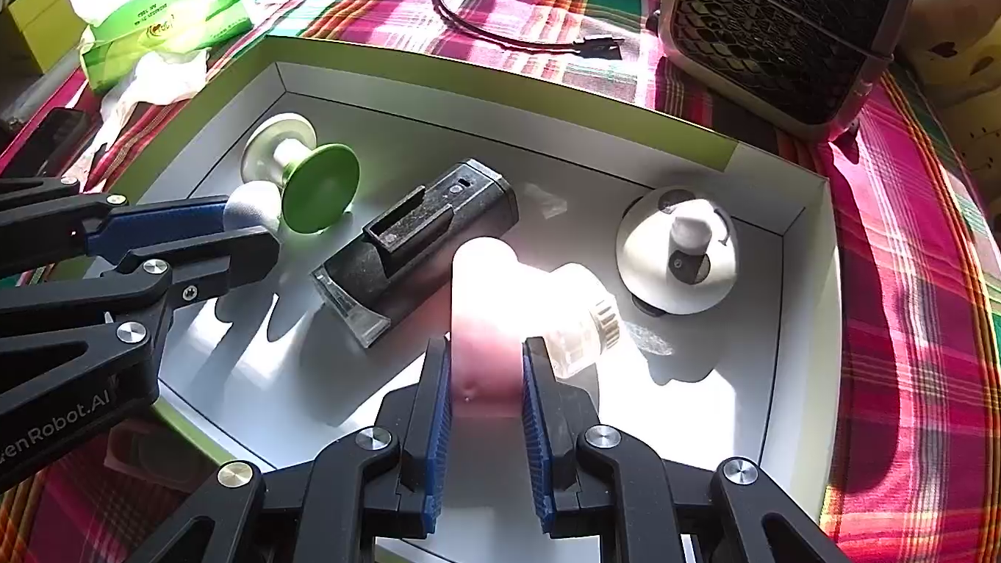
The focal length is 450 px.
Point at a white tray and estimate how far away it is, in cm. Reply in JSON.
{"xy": [808, 259], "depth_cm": 12.4}
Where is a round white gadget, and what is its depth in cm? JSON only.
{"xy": [675, 250], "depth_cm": 12.7}
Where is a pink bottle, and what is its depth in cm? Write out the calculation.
Location: (484, 324)
Opposite edges: (487, 238), (487, 417)
Apparent size = 417 - 238 = 179 px
Actual size ≈ 4.8 cm
Depth = focal length · actual size / apparent size = 450 · 4.8 / 179 = 12.1 cm
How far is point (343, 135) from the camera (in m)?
0.184
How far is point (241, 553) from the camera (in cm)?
4.8
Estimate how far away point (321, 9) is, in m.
0.261
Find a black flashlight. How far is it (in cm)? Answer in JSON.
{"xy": [410, 245], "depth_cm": 12.6}
